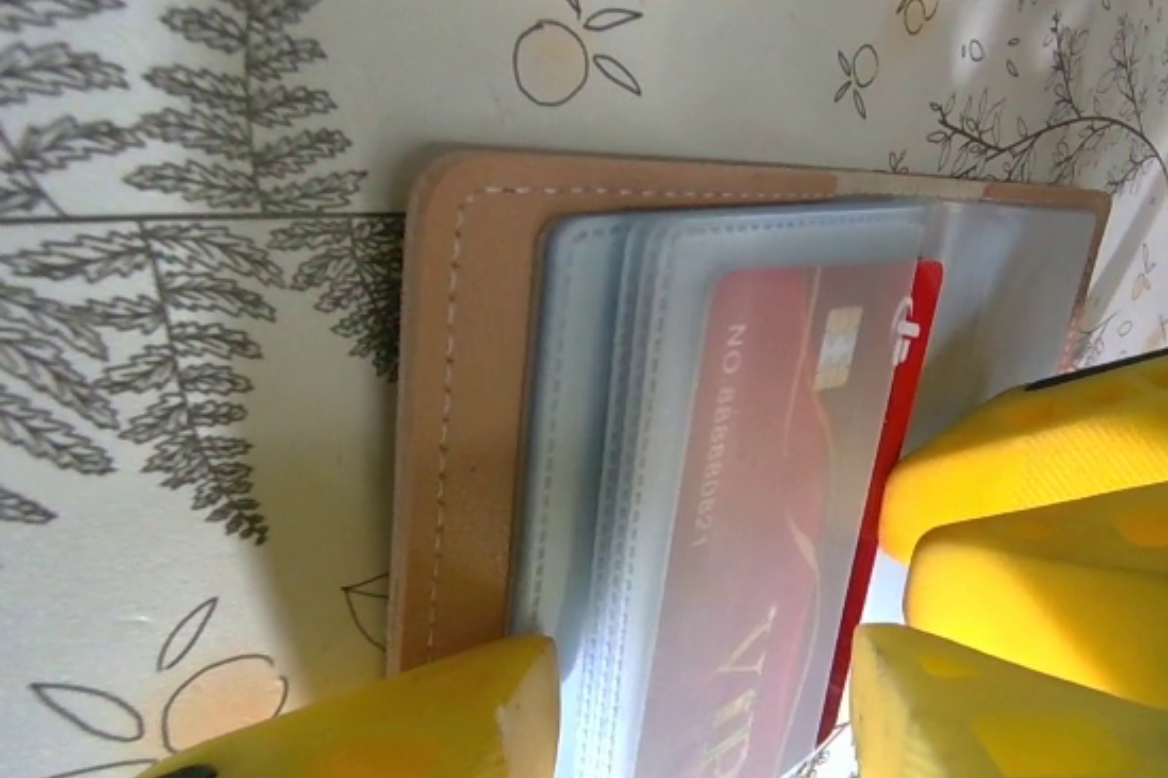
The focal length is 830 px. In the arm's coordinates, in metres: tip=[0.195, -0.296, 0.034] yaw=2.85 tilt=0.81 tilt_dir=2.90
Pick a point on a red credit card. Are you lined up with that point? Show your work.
Red credit card: pixel (766, 494)
Where the gripper would land if lowered straight down: (655, 637)
Gap right in the image: about 0.020 m
Gap up in the image: about 0.011 m
Image right, in the arm's axes = (cos(yaw), sin(yaw)) = (cos(2.85), sin(2.85)) = (-0.958, 0.287)
Image up, in the arm's axes = (-sin(yaw), cos(yaw)) = (-0.287, -0.958)
Move = gap right * image right + gap up * image up = 0.020 * (-0.958, 0.287) + 0.011 * (-0.287, -0.958) = (-0.022, -0.005) m
Target = tip + move = (0.195, -0.296) + (-0.022, -0.005) = (0.173, -0.301) m
Distance to move = sqrt((-0.022)^2 + (-0.005)^2) = 0.023 m
Lined up (within 0.02 m)? 0.023 >= 0.02, so no
